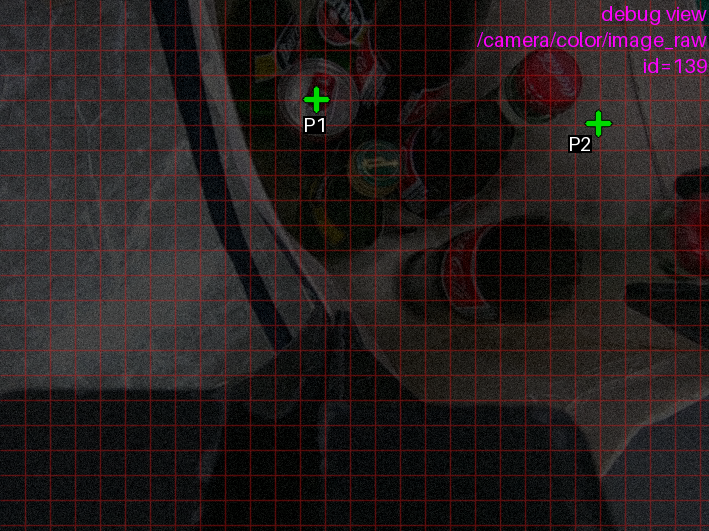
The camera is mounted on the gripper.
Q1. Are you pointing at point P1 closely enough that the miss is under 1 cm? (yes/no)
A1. no

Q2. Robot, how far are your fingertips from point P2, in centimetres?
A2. approx. 17.0 cm

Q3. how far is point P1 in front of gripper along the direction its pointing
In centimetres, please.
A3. approx. 17.1 cm

